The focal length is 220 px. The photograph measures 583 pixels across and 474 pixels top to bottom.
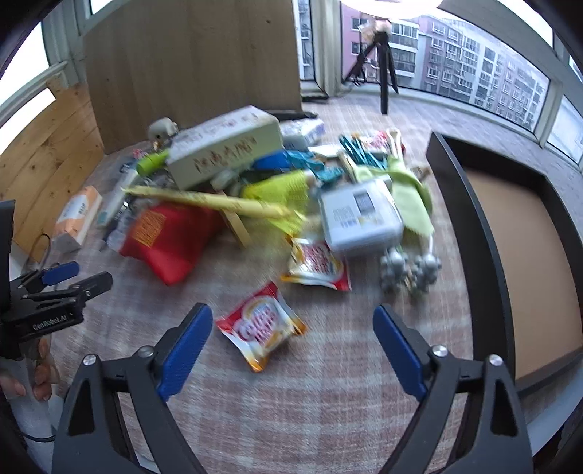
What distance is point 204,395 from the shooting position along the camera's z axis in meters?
0.16

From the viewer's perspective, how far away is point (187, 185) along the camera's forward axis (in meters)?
0.22

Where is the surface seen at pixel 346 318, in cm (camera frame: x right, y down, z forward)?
(4.9, 6.7, 18.9)

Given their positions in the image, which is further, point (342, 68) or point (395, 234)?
point (342, 68)

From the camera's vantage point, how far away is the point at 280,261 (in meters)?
0.23

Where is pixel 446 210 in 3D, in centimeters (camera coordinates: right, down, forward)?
(20.7, -4.4, 24.8)

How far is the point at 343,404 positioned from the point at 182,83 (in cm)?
60.8

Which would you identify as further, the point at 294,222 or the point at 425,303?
the point at 294,222

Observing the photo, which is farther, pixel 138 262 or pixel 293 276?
pixel 138 262

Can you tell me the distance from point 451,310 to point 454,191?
0.500 ft

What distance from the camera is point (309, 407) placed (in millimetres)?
148

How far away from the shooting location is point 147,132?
1.436ft

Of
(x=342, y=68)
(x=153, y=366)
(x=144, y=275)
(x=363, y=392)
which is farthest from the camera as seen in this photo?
(x=342, y=68)

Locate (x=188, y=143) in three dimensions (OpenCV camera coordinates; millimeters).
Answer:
(-114, -110, 211)

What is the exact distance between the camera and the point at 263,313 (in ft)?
0.60

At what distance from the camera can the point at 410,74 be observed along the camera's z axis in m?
0.43

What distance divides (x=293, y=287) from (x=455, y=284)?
0.575 feet

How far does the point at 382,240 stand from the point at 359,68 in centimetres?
48.1

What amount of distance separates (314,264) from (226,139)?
15.3 centimetres

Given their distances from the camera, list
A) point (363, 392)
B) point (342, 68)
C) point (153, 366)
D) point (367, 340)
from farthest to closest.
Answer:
1. point (342, 68)
2. point (367, 340)
3. point (363, 392)
4. point (153, 366)

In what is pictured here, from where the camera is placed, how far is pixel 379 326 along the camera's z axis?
0.10 m

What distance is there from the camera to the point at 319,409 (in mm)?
147

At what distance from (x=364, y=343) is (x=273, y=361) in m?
0.08
